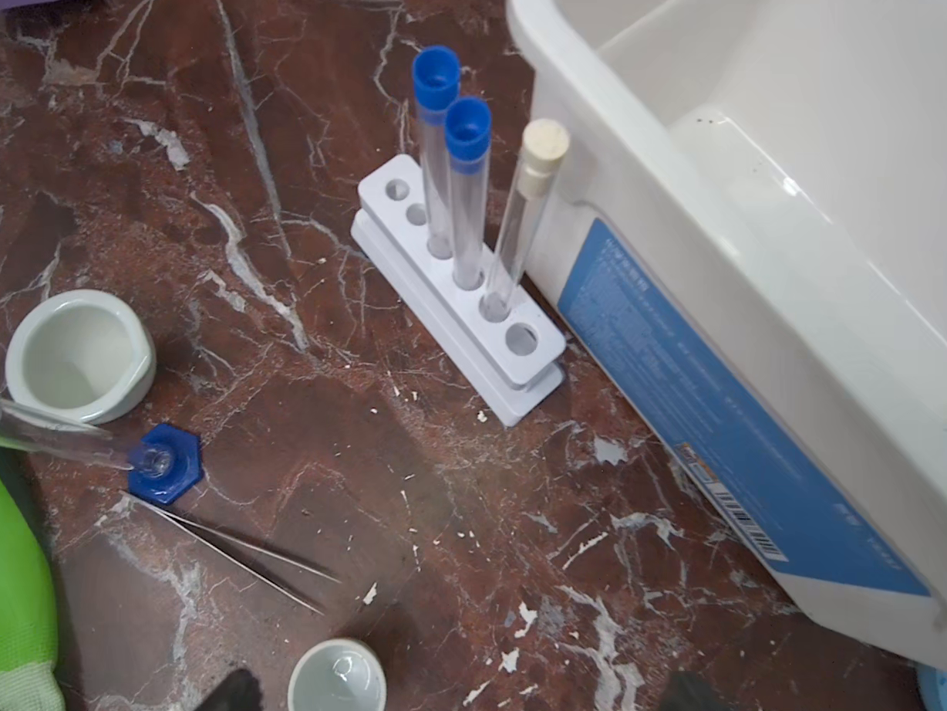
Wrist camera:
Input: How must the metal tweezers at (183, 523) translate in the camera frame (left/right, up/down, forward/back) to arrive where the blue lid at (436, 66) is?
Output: right by 14.7 cm, up by 16.9 cm, back by 12.1 cm
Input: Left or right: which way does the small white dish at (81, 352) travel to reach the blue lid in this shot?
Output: right
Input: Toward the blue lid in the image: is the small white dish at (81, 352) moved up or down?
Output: up
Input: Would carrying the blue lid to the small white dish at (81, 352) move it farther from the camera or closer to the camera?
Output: farther
